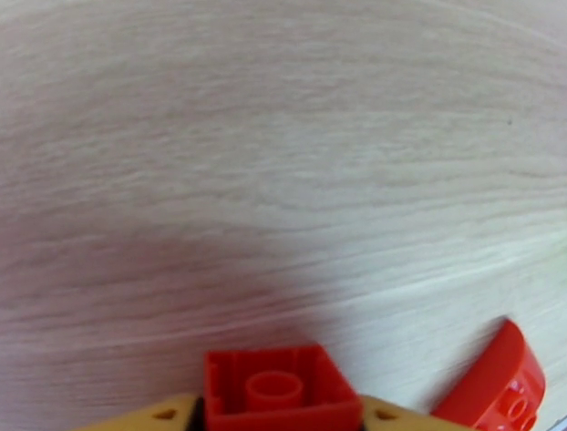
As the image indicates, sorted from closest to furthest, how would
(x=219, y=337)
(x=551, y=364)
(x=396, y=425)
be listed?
(x=396, y=425) < (x=219, y=337) < (x=551, y=364)

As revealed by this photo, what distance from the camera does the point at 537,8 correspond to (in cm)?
11.1

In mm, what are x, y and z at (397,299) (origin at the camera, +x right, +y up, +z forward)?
(33, -24, 105)

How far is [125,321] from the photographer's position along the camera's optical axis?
8.9 centimetres

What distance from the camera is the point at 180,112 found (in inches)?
3.45

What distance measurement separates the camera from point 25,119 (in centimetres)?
7.8

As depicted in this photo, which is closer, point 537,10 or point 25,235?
point 25,235

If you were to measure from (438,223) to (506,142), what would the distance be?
40 millimetres

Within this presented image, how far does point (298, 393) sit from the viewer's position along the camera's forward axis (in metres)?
0.073

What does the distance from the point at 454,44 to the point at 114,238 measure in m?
0.113

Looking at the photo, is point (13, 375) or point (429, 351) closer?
point (13, 375)

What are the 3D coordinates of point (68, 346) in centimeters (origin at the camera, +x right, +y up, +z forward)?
(-5.7, -3.5, 8.6)

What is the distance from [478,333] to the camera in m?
0.114

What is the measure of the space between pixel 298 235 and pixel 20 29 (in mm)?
96

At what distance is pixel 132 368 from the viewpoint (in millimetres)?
90

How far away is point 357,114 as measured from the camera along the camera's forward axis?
0.097 metres

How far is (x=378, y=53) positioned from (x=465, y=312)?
0.084 m

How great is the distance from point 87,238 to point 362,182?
72mm

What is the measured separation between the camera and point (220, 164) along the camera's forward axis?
9.1 centimetres

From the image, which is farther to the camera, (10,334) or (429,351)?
(429,351)

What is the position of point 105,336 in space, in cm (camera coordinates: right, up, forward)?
(-4.6, -3.1, 8.8)

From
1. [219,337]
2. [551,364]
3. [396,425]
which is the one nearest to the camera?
[396,425]
